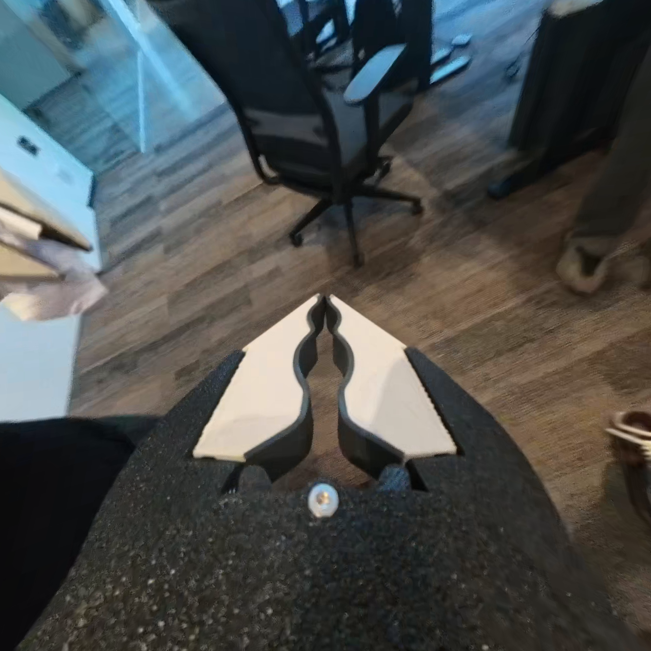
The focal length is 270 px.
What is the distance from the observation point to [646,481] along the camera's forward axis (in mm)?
683

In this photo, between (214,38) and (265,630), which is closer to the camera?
(265,630)

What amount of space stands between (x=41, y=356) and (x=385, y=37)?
271.3 cm

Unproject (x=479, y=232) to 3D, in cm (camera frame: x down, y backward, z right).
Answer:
(-40.1, -117.1, 66.2)

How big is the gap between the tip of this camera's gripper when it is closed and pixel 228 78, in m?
1.062

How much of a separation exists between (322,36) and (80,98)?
88.29 inches

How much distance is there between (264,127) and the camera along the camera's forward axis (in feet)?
3.204

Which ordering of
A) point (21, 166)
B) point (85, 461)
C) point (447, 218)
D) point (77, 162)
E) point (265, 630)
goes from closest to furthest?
point (265, 630) < point (85, 461) < point (447, 218) < point (21, 166) < point (77, 162)

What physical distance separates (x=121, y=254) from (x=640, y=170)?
2.641 m

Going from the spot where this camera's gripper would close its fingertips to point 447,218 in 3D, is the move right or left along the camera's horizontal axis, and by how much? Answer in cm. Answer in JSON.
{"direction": "right", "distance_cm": 55.9}

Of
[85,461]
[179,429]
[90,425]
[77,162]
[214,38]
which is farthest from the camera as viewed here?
[77,162]

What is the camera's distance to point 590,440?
0.773m

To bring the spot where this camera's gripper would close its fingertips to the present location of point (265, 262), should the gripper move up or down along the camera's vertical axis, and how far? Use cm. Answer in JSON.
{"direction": "up", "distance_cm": 33.3}

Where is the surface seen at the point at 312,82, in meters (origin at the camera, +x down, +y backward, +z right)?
(-0.609, -0.684, -0.032)

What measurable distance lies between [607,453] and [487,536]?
3.522ft

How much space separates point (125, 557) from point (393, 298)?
1171 mm

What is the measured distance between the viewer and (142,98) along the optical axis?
10.835 feet

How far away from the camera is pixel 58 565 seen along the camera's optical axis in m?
0.184

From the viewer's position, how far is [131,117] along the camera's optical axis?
2.789 metres

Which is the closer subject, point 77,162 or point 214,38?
point 214,38

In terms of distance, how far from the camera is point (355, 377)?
85mm

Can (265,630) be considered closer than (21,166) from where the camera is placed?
Yes

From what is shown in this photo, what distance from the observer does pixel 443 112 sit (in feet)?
5.173

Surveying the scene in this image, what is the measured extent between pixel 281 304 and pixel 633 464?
4.209 feet

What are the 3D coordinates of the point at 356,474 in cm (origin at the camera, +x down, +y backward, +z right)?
(50.3, -92.0, 10.3)

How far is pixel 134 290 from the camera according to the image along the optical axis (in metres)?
1.771

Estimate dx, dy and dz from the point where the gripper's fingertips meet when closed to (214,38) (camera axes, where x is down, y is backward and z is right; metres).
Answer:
(-0.724, -0.551, -0.286)
